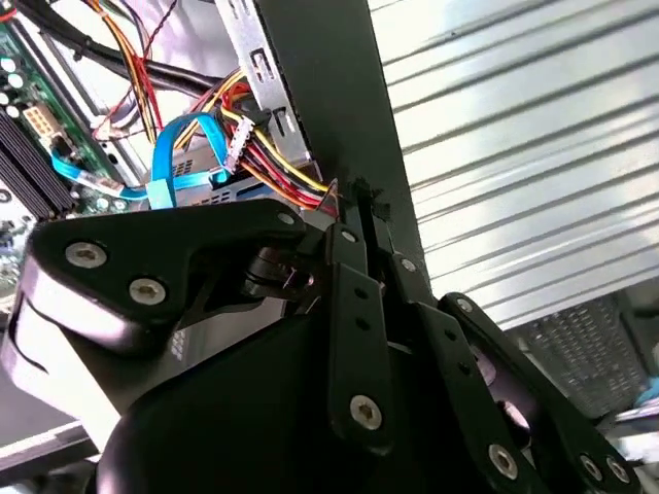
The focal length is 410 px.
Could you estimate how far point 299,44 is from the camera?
0.143 meters

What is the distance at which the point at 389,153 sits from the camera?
0.561 ft

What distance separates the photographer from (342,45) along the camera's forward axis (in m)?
0.146

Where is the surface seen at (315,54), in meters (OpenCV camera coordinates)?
(-0.004, -0.069, 0.146)

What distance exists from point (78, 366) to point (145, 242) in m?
0.025

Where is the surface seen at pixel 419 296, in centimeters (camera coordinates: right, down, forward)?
(2.6, 1.5, 11.4)

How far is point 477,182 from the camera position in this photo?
1.283 feet

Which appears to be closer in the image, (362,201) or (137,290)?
(137,290)

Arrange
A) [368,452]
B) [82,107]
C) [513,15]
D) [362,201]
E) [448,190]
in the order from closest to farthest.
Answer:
1. [368,452]
2. [362,201]
3. [82,107]
4. [513,15]
5. [448,190]

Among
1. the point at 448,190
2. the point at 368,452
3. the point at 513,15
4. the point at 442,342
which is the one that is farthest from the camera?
the point at 448,190

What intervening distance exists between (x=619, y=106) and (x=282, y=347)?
422 millimetres

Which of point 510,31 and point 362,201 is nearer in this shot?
point 362,201

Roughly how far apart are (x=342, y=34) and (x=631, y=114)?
0.361 metres

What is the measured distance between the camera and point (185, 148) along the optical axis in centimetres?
30.9

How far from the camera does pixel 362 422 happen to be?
63 mm

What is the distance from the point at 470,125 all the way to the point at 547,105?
71 mm

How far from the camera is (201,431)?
5.8cm

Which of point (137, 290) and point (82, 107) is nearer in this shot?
point (137, 290)

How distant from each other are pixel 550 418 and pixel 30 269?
4.19 inches

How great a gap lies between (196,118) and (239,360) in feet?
0.524

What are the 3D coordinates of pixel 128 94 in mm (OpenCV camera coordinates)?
(-139, -105, 281)

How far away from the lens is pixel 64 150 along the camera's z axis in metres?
0.277

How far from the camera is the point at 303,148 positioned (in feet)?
0.553
